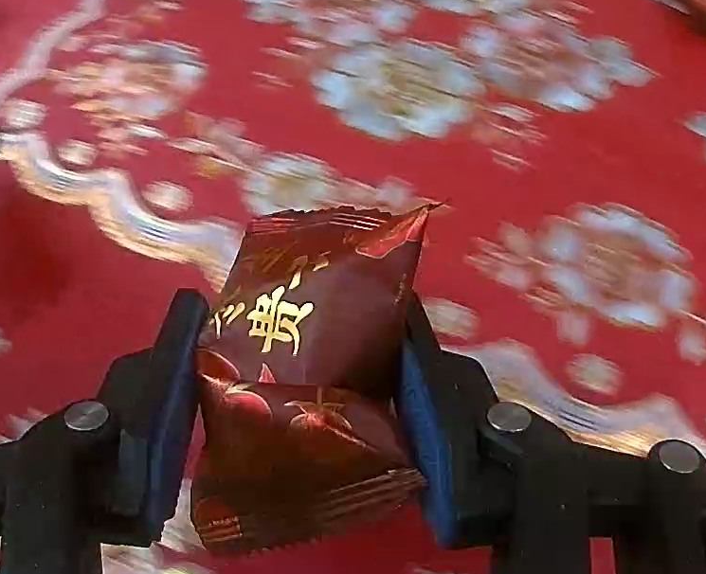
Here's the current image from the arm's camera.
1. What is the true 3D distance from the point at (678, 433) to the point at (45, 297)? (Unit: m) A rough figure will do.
about 0.21 m
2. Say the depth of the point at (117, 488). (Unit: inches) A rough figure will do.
about 3 in
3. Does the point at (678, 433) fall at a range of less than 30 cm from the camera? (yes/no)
yes
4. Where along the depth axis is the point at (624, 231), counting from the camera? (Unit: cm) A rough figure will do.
about 18 cm
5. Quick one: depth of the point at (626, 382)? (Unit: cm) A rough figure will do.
about 16 cm
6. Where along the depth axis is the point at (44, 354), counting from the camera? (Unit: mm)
about 172 mm
